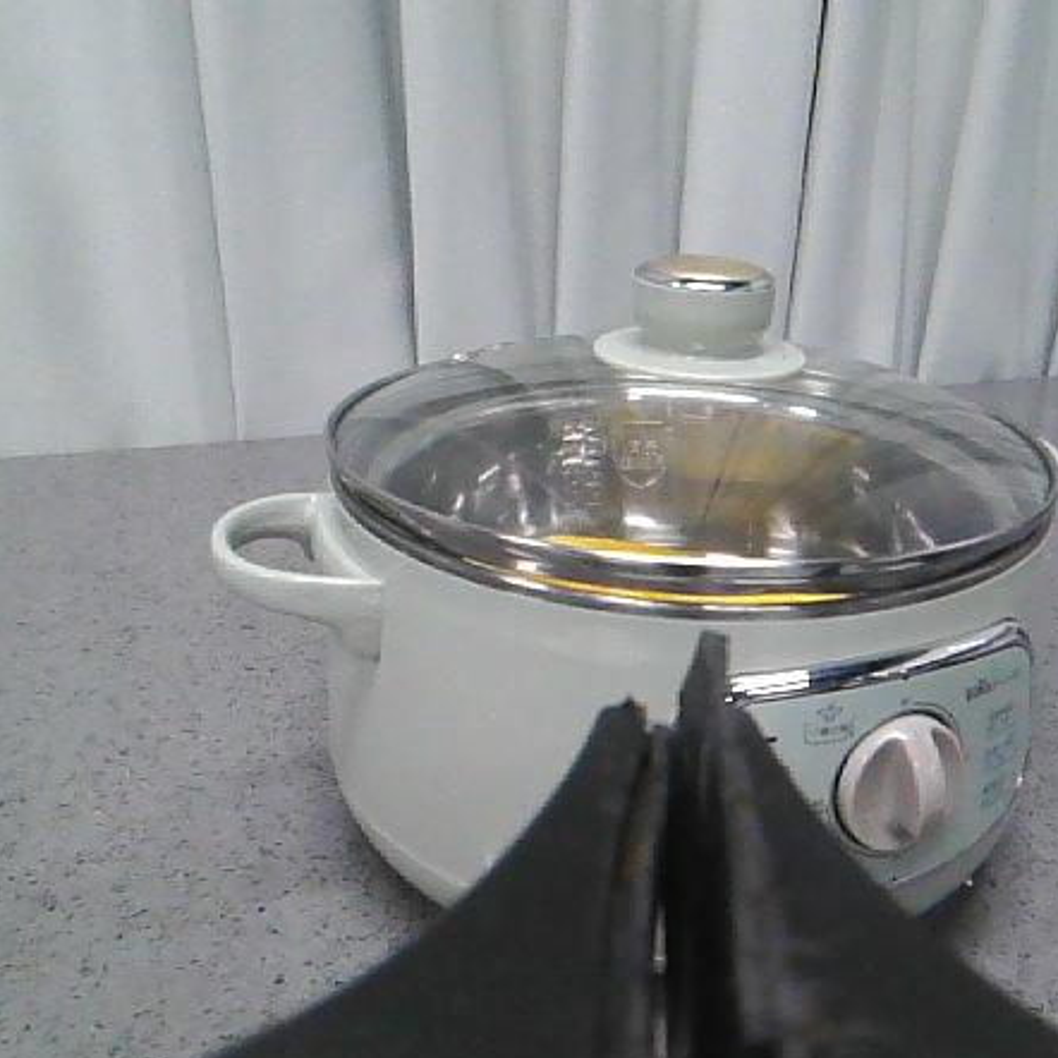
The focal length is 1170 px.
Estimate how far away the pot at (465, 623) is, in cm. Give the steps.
True size ≈ 22.9 cm
Edges: (220, 573), (1027, 586)
Size in pixels = √((1027 - 220)² + (586 - 573)²) = 807 px
Distance = focal length × true size / size in pixels = 1170 × 22.9 / 807 = 33.2 cm
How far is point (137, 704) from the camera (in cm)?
48.7
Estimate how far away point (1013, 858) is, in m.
0.42
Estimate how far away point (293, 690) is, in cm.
50.2
